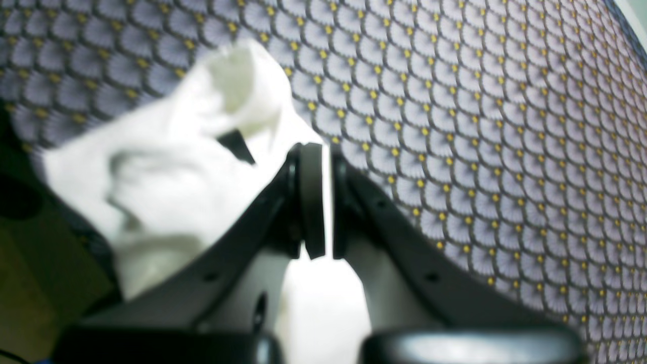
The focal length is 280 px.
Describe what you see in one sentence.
A crumpled white cloth lies on a grey surface patterned with small yellow dots, with dark gripper fingers reaching over it from the bottom of the view.

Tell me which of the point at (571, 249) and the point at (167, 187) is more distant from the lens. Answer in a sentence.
In terms of distance to the camera, between the point at (571, 249) and the point at (167, 187) the larger belongs to the point at (571, 249).

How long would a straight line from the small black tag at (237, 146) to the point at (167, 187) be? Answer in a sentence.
In the real scene, the small black tag at (237, 146) and the point at (167, 187) are separated by 58 mm, point to point.

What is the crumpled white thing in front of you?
A piece of white cloth

